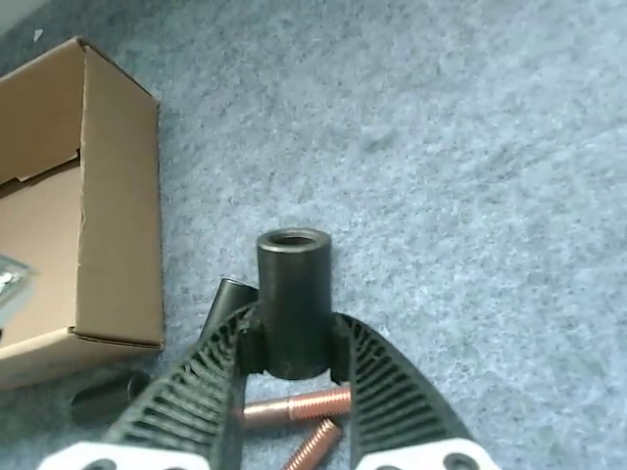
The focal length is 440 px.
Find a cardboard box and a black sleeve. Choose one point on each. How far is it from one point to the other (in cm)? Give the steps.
Cardboard box: at (117, 215), depth ≈ 20.7 cm
Black sleeve: at (292, 285), depth ≈ 10.7 cm
Gap in the image plane ≈ 9.1 cm
Depth gap = 20.7 - 10.7 = 10.0 cm
Straight-line distance = √(gap in the image plane² + depth gap²) = √(9.1² + 10.0²) = 13.5 cm
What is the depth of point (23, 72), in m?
0.236
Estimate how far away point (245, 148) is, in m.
0.229
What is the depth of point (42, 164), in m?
0.276
